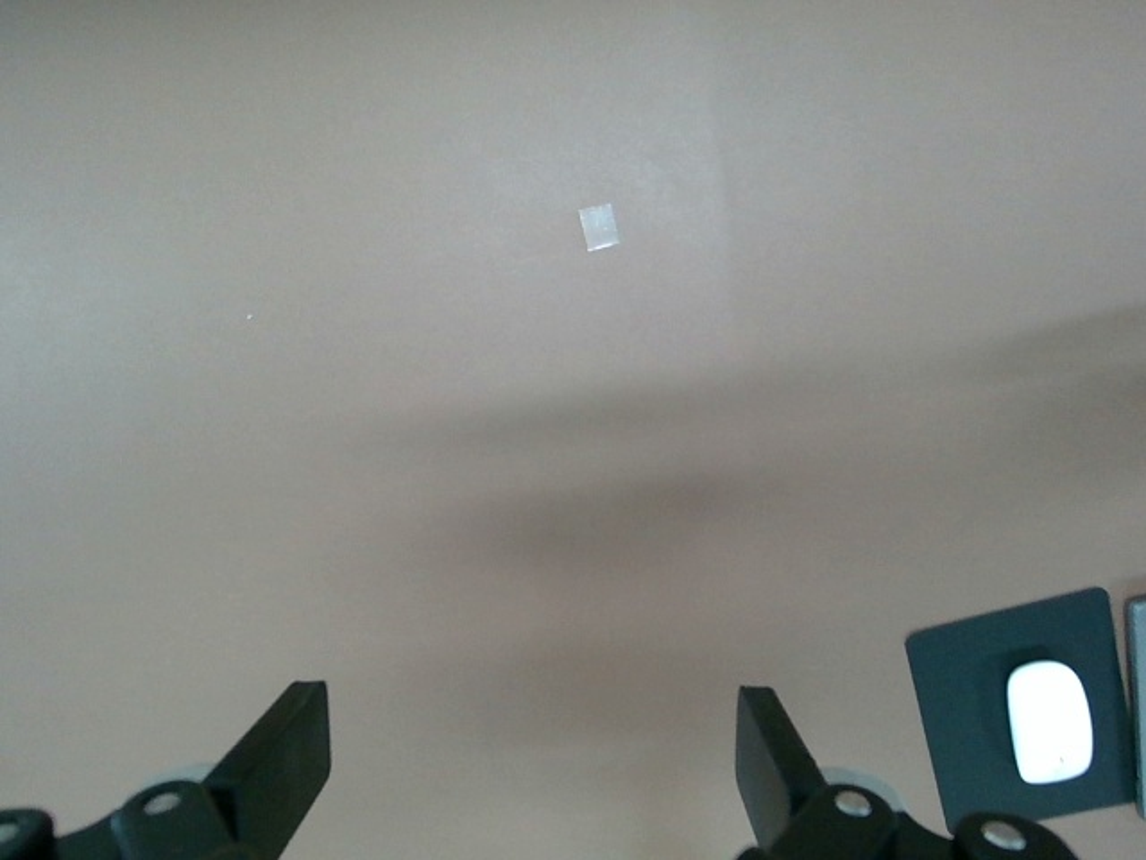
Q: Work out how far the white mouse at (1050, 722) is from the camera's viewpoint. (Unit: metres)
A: 0.557m
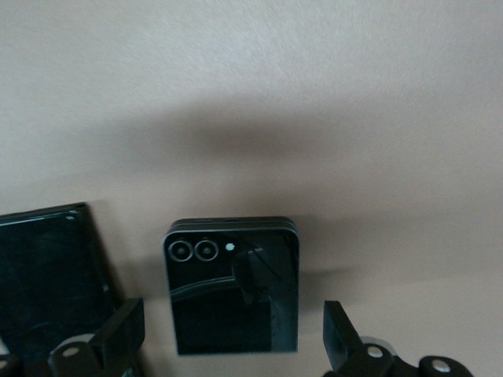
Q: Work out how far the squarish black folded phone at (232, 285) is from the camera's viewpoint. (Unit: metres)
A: 0.163m
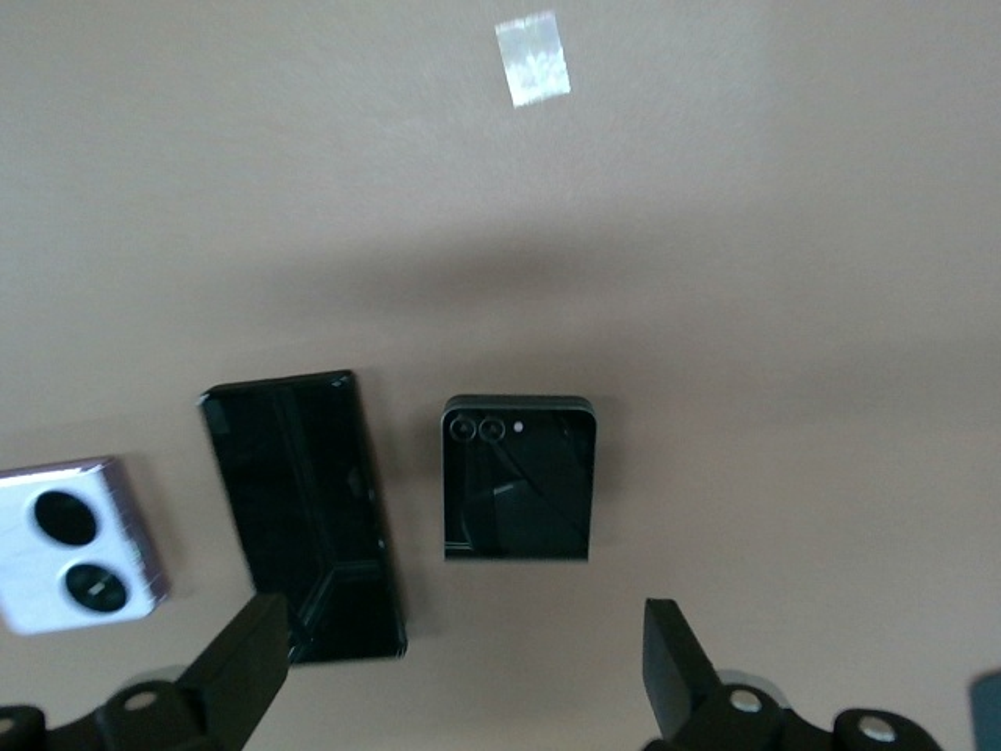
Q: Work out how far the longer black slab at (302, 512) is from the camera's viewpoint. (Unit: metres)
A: 0.294m
